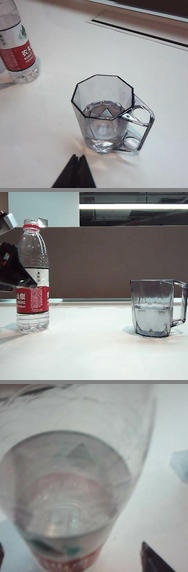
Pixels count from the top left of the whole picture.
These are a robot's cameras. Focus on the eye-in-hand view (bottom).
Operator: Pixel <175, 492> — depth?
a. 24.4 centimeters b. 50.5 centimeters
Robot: a. 24.4 centimeters
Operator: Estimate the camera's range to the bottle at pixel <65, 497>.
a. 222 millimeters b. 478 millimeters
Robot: a. 222 millimeters
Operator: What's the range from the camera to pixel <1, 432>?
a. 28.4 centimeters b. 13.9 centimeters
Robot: a. 28.4 centimeters
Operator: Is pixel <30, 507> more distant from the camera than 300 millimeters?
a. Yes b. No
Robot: b. No
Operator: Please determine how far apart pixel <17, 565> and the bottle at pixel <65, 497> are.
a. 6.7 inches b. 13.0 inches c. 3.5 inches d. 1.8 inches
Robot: c. 3.5 inches
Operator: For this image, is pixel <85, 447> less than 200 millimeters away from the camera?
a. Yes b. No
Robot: b. No
